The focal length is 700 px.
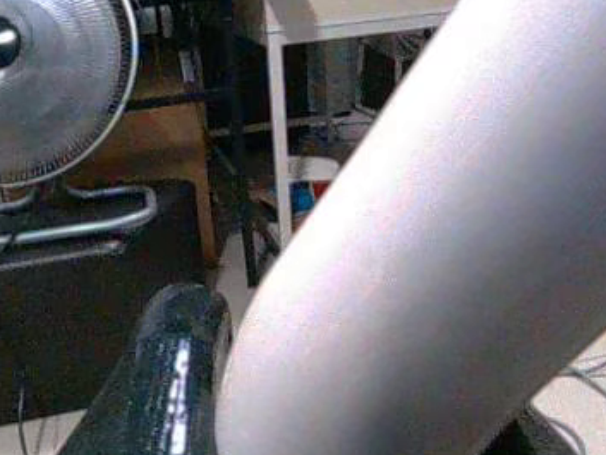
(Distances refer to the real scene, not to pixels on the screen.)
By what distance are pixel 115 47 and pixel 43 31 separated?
0.11 m

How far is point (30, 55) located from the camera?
1.01m

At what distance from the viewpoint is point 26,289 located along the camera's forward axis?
0.99 metres

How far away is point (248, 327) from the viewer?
0.210 ft

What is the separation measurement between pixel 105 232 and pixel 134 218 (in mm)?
50

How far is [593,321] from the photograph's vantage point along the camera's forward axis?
0.214ft

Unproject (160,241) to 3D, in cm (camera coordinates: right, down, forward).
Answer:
(-24.1, 2.3, 115.0)

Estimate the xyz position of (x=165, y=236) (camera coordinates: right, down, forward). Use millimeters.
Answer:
(-235, 15, 1165)

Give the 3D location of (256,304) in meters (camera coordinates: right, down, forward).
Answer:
(-0.004, 0.007, 0.065)

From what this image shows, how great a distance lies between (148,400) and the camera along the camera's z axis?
0.06 meters

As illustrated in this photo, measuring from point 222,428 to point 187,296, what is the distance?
0.03 metres

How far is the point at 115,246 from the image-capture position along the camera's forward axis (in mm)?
1034

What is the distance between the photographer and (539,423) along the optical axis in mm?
73

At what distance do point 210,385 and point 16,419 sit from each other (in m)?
1.13

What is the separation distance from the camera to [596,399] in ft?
3.51

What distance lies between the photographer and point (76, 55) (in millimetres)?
1020
